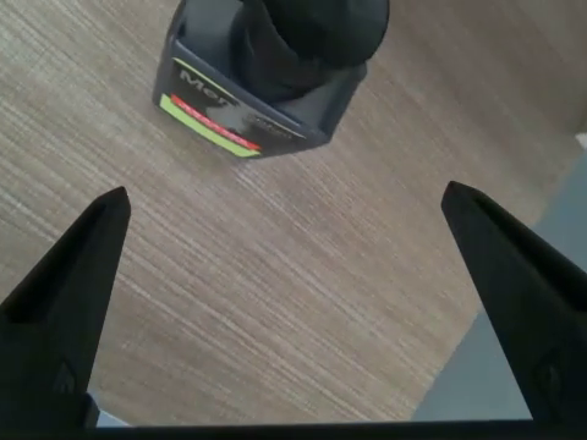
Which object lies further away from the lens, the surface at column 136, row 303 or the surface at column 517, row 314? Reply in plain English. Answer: The surface at column 136, row 303 is further away.
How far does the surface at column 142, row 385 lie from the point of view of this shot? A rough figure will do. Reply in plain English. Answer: Close to 216 mm.
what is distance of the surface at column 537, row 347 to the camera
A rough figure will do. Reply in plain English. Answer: The depth is 90 mm.
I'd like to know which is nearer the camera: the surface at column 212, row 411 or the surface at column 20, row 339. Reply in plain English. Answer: That's the surface at column 20, row 339.
